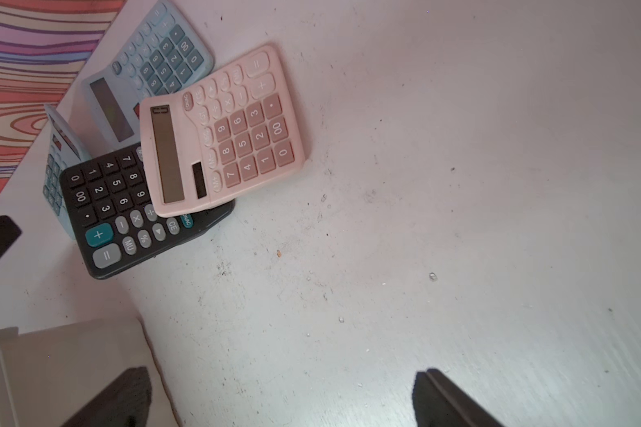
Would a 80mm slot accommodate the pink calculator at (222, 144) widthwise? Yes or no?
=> No.
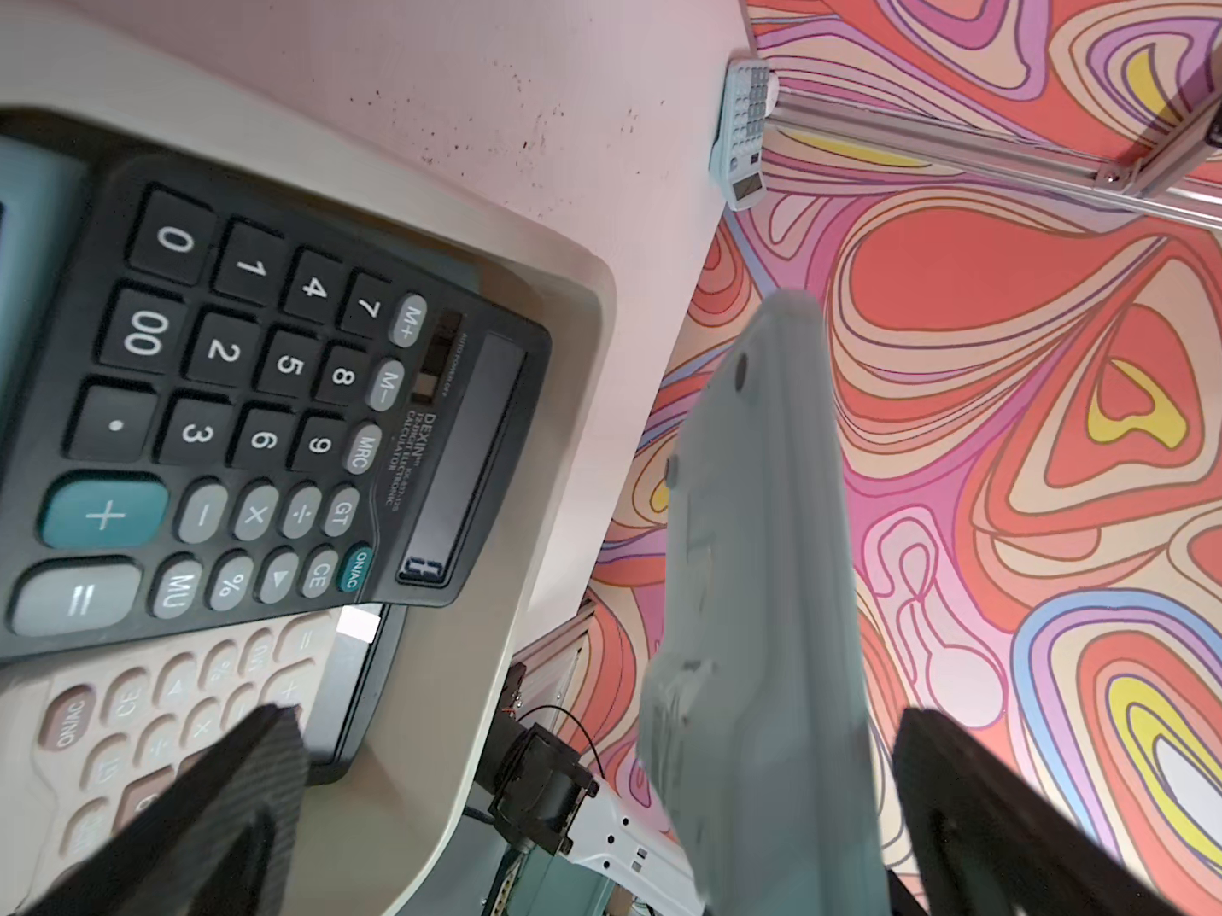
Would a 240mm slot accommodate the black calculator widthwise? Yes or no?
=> Yes.
